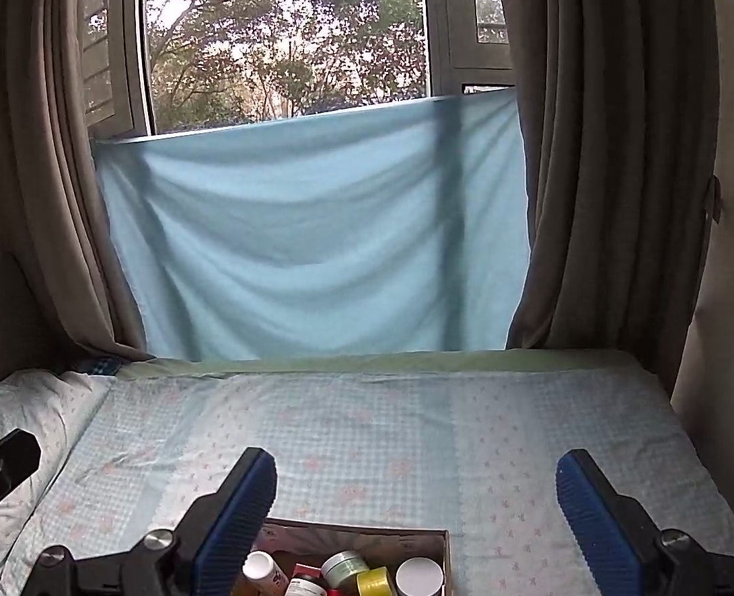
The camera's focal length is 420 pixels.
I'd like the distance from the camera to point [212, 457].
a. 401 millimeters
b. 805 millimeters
b.
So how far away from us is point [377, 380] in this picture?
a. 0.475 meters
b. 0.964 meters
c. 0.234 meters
b.
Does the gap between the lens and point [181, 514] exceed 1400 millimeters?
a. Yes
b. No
b.
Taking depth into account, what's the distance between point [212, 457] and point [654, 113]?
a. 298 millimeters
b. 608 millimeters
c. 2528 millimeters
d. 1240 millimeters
d.
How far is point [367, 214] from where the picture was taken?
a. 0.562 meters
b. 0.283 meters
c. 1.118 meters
c.
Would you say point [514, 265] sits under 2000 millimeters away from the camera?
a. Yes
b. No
a.
